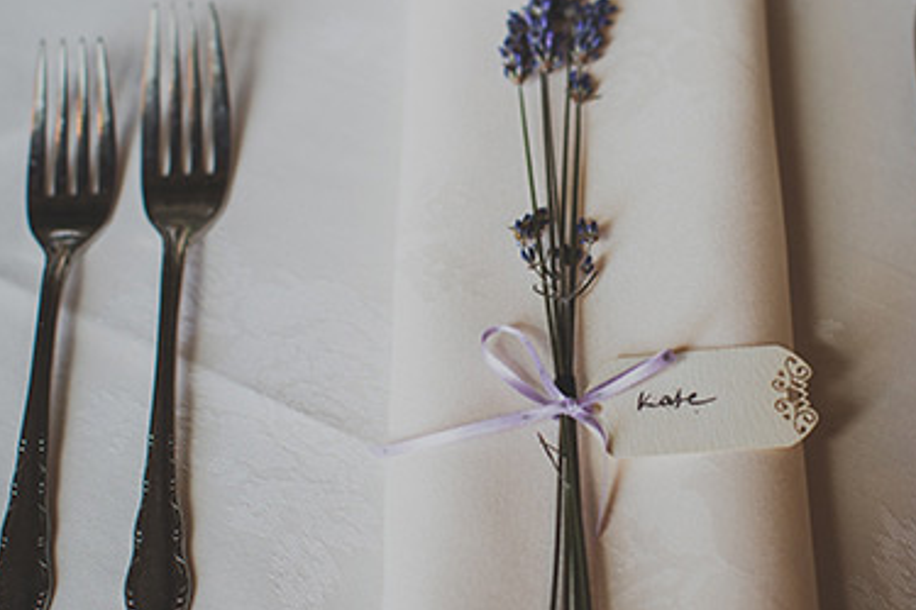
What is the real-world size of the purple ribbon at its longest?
Best guess, 0.074 metres.
